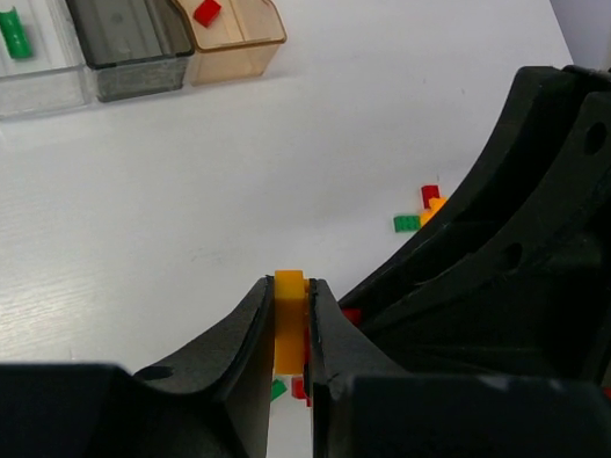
Operator: closer to camera: pixel (577,0) or the yellow brick at (289,312)?
[A] pixel (577,0) [B] the yellow brick at (289,312)
Robot: B
Operator: closer to camera: pixel (419,267) or pixel (552,103)?
[A] pixel (552,103) [B] pixel (419,267)
Robot: A
Operator: closer to camera: pixel (238,313) or pixel (99,349)?
[A] pixel (99,349) [B] pixel (238,313)
Robot: B
Operator: Can you tell how far pixel (205,226) is from the camera?
[A] 20.7 centimeters [B] 39.6 centimeters
Robot: B
Operator: how far is pixel (238,313) from pixel (419,267) in real life
[A] 6.6 centimeters [B] 4.4 centimeters [C] 14.9 centimeters [D] 9.9 centimeters
Robot: A
Operator: If I'm looking through this camera, how far away is pixel (165,198)?
[A] 38.9 centimeters [B] 77.1 centimeters [C] 19.6 centimeters
Robot: A
